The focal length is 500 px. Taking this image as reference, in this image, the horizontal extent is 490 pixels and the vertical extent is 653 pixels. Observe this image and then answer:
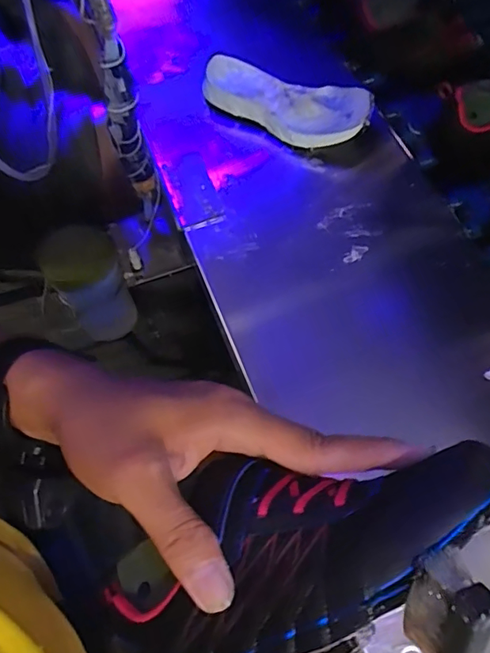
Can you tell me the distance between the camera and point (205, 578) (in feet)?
0.65

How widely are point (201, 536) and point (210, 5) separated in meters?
0.65

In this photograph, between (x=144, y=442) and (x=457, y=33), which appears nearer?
(x=144, y=442)

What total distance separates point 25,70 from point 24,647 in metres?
0.68

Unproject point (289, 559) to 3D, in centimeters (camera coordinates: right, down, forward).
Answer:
(1.8, 9.4, 19.8)

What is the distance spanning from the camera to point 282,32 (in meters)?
0.68

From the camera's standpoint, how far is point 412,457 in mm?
212

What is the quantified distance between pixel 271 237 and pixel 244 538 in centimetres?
31.0

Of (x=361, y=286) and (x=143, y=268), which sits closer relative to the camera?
(x=361, y=286)

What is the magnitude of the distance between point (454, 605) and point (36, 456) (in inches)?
8.67

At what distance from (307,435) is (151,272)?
13.49 inches

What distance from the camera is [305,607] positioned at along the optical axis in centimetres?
18.3

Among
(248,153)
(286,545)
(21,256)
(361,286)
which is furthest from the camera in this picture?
(21,256)

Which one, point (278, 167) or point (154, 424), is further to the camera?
point (278, 167)

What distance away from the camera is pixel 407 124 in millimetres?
559

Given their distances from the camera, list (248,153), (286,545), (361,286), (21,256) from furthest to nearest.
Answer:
(21,256)
(248,153)
(361,286)
(286,545)

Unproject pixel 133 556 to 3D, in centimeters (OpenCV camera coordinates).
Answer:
(-5.5, 11.4, 24.3)

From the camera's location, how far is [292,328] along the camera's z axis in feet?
1.63

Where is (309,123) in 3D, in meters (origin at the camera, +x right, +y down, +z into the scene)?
(0.065, -0.204, 0.511)

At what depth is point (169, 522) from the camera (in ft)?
0.65

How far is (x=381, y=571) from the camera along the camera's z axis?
0.18 meters

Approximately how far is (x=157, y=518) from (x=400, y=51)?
573 millimetres

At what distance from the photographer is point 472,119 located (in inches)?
19.26
